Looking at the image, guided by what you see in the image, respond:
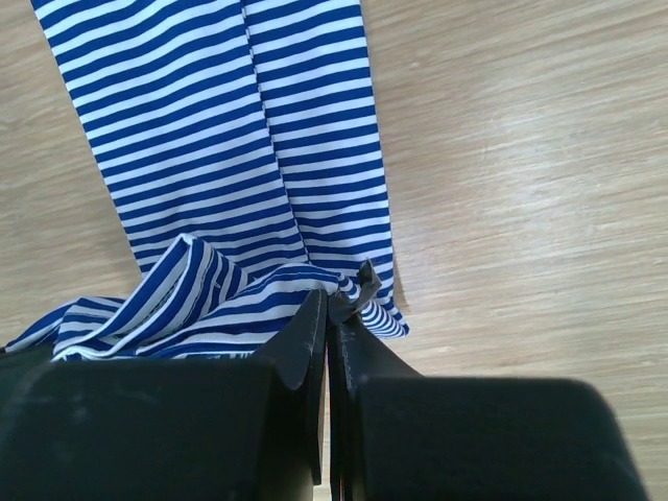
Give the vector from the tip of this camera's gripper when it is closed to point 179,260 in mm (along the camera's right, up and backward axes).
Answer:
(-62, 14, -19)

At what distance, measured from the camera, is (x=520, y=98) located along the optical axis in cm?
21.4

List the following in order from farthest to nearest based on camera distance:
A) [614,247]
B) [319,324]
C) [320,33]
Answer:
[614,247]
[320,33]
[319,324]

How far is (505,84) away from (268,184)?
14.1 cm

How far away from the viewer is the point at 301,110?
8.92 inches

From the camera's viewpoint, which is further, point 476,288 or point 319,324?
point 476,288

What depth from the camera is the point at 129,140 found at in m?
0.250

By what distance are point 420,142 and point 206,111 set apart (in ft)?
0.406

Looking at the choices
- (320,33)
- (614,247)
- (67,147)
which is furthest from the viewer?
(67,147)

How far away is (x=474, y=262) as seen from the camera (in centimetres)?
25.1

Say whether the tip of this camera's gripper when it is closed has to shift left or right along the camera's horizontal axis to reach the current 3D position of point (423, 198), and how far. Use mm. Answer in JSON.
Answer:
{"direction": "right", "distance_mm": 54}

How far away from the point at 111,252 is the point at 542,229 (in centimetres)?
28.4

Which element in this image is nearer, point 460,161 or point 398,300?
point 460,161

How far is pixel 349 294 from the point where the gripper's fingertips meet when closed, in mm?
8

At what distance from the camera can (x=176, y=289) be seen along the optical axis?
0.165m

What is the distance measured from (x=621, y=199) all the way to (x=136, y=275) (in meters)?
0.313

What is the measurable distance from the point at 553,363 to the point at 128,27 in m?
0.330

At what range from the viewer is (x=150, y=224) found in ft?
0.879

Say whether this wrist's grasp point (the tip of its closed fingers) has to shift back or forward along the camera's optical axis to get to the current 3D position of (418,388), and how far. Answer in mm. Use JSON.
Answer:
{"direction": "back", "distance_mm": 117}

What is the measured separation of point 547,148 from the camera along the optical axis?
0.724 ft

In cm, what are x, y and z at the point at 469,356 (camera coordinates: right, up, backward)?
(9.1, -7.2, -27.6)

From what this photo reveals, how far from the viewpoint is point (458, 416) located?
0.031m

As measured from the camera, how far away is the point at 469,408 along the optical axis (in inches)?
1.25

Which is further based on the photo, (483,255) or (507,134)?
(483,255)

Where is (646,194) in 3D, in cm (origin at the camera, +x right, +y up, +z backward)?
(17.1, 3.0, -22.2)

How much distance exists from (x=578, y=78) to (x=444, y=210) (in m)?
0.095

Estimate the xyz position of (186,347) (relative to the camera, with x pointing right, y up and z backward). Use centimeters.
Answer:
(-5.8, -3.7, -15.7)
